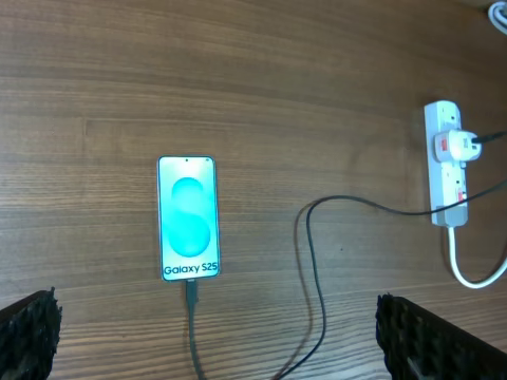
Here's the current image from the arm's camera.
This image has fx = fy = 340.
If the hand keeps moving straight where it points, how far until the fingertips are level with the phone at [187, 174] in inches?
12.1 inches

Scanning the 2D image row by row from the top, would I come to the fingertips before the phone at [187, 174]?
no

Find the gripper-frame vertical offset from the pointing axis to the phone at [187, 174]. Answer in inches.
3.6 inches down

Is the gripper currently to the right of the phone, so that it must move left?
yes

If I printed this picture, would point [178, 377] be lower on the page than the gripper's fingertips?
yes

